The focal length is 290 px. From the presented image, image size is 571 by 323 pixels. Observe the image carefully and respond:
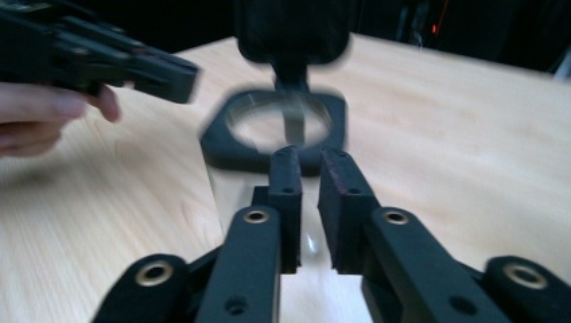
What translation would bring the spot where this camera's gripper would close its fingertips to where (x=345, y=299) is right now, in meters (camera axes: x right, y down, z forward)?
(0.025, 0.067, 0.048)

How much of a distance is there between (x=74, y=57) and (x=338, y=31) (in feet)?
0.484

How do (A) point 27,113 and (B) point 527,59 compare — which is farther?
(B) point 527,59

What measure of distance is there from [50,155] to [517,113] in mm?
473

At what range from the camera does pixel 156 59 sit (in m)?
0.194

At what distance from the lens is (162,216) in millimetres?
211

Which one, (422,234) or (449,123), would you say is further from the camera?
(449,123)

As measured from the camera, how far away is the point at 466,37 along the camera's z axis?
1.348 metres

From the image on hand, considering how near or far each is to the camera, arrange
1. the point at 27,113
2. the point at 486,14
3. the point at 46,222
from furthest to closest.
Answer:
1. the point at 486,14
2. the point at 46,222
3. the point at 27,113

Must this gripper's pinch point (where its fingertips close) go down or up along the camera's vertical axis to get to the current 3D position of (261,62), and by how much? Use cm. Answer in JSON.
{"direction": "up", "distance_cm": 7.3}

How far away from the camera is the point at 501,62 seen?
4.207 feet

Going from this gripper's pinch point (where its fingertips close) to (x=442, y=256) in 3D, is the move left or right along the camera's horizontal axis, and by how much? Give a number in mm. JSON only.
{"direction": "right", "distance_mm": 22}

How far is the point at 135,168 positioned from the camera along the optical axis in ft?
0.831

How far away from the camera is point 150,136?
294 mm

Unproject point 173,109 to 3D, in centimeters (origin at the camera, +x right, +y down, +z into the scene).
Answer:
(-12.8, -6.1, 33.7)

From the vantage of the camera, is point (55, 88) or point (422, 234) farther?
point (55, 88)

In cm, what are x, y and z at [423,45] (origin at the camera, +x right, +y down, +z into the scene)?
(75.0, -63.3, 156.5)

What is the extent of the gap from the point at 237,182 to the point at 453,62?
1.419 ft

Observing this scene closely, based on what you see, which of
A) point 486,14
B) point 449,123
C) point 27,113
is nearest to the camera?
point 27,113

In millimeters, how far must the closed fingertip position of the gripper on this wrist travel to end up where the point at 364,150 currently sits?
170

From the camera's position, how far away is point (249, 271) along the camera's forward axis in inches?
2.06

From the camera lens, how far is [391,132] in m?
0.290

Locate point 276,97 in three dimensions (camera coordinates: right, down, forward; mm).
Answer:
(-5, -40, 178)

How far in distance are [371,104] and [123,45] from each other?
0.251 meters

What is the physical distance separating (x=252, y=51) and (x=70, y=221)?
176 mm

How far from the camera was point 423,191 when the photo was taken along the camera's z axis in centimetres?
22.4
